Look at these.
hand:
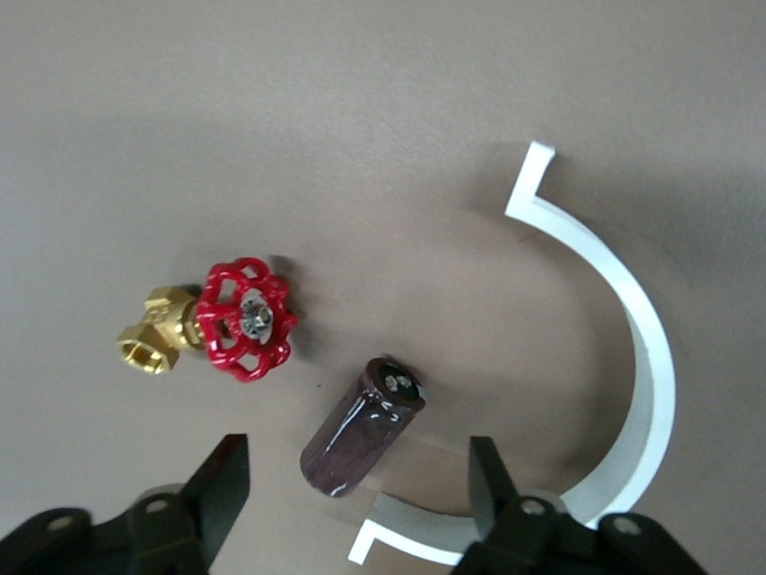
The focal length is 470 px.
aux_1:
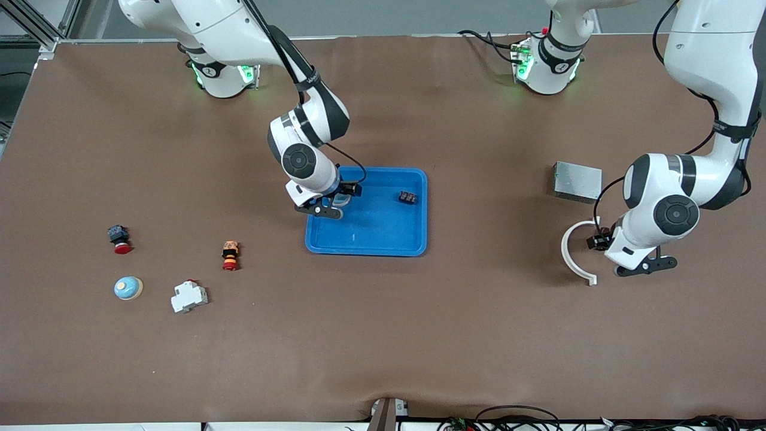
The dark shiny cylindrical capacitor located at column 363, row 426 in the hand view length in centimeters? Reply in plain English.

6.6 cm.

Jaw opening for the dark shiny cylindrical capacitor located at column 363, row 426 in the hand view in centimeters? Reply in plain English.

Close to 2.8 cm.

